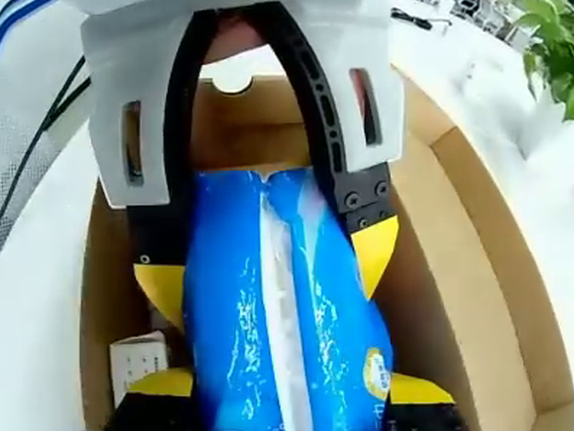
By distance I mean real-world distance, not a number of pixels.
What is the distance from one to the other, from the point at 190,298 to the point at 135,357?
5.4 centimetres

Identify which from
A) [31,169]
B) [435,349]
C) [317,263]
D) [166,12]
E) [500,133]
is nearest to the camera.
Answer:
[166,12]

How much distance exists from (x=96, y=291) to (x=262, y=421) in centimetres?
9.5

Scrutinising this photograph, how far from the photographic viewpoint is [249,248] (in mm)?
94

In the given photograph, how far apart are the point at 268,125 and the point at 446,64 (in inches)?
21.39

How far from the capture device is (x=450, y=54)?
0.60 m

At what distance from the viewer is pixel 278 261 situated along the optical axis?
9.3 centimetres

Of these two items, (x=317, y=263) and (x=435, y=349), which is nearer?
(x=317, y=263)

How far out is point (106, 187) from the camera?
86 millimetres

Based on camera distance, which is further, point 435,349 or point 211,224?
point 435,349

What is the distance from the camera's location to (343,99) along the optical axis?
8.6 cm

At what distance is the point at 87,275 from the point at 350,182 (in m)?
0.11

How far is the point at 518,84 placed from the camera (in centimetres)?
64.3

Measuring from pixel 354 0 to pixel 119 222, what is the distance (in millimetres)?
157

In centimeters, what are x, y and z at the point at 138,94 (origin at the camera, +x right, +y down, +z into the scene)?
(-4.3, -3.6, 7.7)

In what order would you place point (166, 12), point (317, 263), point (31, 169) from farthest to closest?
1. point (31, 169)
2. point (317, 263)
3. point (166, 12)

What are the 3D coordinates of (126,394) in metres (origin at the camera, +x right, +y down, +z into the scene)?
(-0.049, 0.053, 0.071)

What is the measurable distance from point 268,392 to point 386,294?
112mm

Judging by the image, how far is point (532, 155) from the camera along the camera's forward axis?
0.36m

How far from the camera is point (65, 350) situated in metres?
0.15

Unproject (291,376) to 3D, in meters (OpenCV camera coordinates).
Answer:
(0.001, 0.043, 0.074)

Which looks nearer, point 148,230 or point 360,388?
point 360,388

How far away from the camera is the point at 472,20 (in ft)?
11.87
